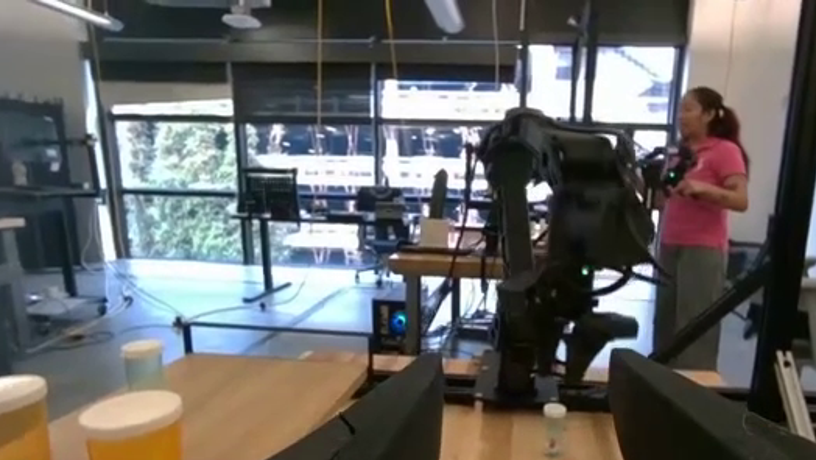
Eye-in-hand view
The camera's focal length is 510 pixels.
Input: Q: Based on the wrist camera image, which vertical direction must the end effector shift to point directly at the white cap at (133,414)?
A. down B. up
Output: A
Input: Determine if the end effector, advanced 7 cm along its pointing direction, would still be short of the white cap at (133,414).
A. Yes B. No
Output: A
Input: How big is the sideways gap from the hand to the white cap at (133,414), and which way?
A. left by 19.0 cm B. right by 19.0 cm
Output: A
